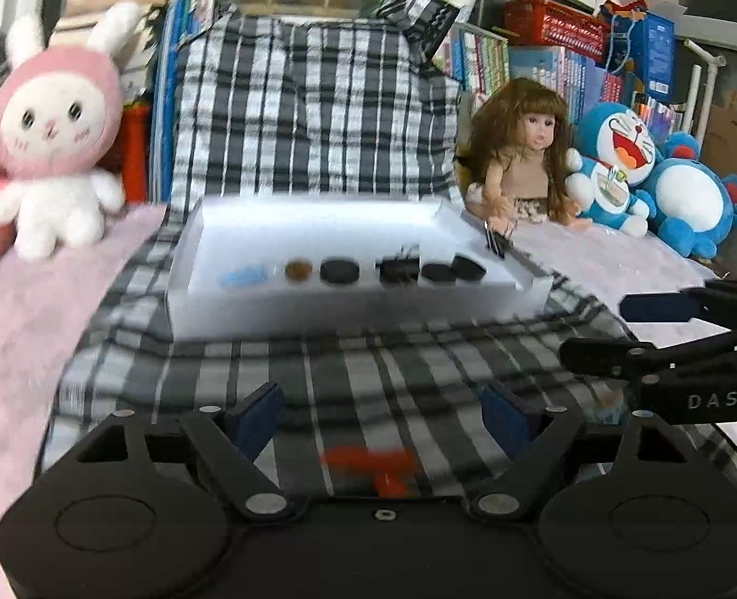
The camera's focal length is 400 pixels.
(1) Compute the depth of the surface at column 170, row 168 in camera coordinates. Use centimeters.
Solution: ~47.4 centimeters.
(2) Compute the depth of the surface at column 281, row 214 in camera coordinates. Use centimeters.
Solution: ~45.0 centimeters.
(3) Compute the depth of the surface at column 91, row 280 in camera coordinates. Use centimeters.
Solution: ~29.9 centimeters.
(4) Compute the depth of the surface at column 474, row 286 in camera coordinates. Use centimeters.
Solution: ~29.1 centimeters.
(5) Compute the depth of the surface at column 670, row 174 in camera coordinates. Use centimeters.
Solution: ~57.0 centimeters.
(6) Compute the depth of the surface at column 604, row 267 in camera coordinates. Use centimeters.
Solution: ~45.3 centimeters.
